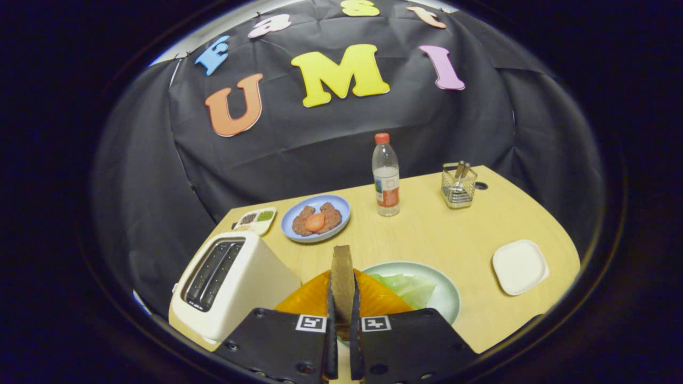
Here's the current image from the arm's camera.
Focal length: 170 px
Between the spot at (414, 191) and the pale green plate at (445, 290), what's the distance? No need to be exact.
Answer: 40cm
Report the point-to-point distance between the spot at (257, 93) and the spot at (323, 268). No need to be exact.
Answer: 80cm
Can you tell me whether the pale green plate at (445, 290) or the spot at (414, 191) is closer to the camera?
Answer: The pale green plate at (445, 290)
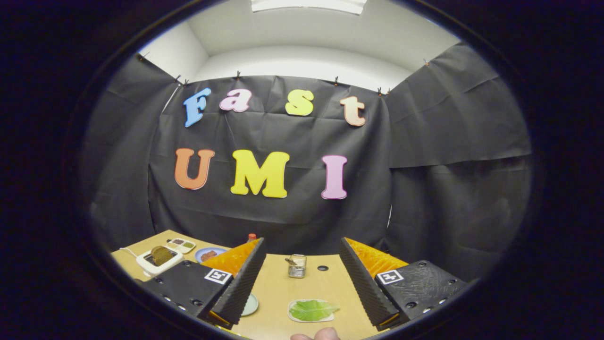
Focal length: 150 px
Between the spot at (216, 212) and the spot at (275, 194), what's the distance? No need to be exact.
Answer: 43cm
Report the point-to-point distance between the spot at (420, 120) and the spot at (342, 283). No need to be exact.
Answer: 106cm
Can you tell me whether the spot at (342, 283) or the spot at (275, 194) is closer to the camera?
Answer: The spot at (342, 283)
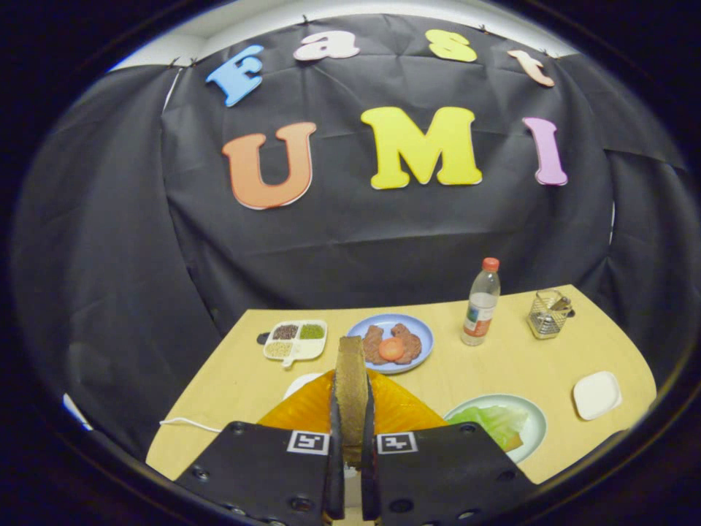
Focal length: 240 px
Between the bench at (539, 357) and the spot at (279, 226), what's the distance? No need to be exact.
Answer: 86cm
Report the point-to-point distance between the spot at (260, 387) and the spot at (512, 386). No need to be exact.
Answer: 54cm
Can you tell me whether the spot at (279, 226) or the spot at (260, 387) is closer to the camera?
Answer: The spot at (260, 387)
